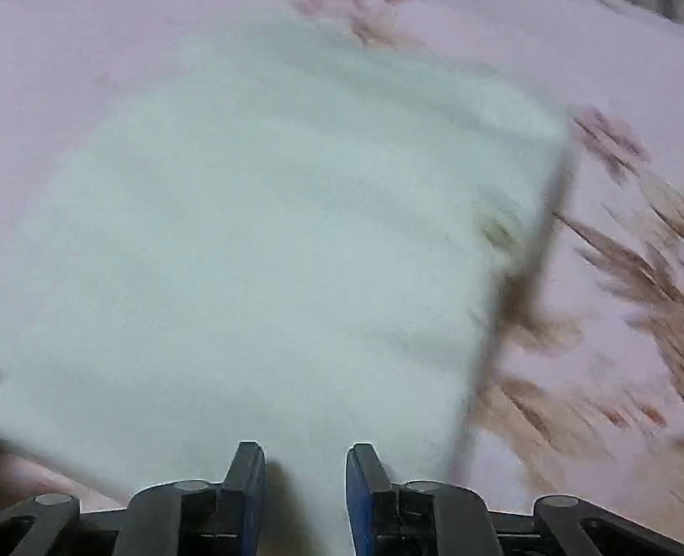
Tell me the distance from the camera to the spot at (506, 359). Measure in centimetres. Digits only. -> 21.1
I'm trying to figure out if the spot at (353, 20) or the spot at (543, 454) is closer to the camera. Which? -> spot at (543, 454)
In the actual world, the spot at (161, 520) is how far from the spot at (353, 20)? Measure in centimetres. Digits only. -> 35.2
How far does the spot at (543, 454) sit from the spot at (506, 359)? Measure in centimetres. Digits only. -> 3.8
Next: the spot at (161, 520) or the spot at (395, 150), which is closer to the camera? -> spot at (161, 520)
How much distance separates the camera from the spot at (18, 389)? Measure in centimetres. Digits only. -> 16.2
